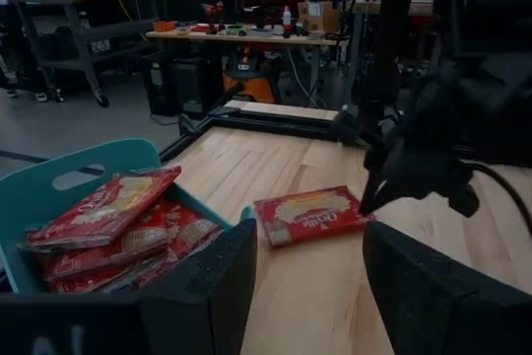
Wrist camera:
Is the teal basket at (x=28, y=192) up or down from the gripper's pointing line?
down
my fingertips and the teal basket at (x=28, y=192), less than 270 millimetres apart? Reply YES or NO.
NO
